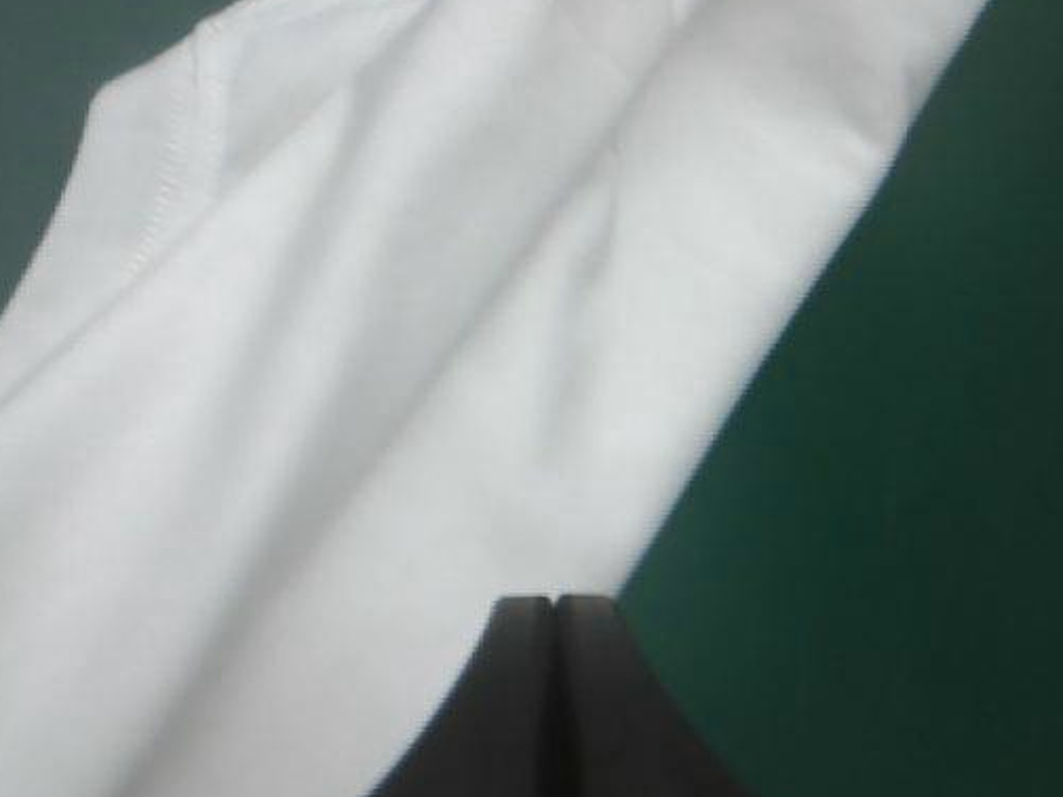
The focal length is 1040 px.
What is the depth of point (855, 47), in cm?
30.9
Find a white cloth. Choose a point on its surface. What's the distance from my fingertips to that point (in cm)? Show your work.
Where the fingertips would meet: pixel (564, 669), depth ≈ 12.0 cm
White cloth: pixel (420, 266), depth ≈ 24.2 cm
Ahead = object depth - fingertip depth = 24.2 - 12.0 = 12.2 cm
Right of the fingertips ≈ -3.2 cm
Down from the fingertips ≈ -6.1 cm
Distance = √(ahead² + right² + down²) = √(12.2² + (-3.2)² + (-6.1)²) = 14.0 cm
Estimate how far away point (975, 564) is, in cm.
29.6
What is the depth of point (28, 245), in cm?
21.5
